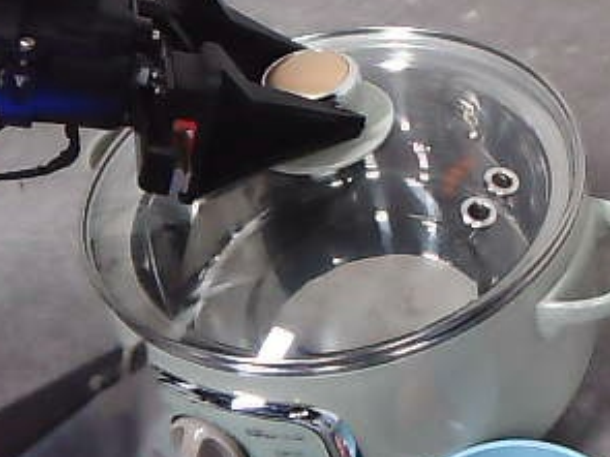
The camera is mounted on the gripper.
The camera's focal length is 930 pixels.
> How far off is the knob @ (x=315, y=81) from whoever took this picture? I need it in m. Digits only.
0.412
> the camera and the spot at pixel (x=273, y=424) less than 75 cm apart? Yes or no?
yes
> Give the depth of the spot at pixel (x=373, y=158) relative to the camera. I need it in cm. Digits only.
53.2
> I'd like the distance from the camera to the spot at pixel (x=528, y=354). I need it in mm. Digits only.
398
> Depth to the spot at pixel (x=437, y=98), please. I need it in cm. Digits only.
49.8
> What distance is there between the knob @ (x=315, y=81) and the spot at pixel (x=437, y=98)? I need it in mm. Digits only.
109
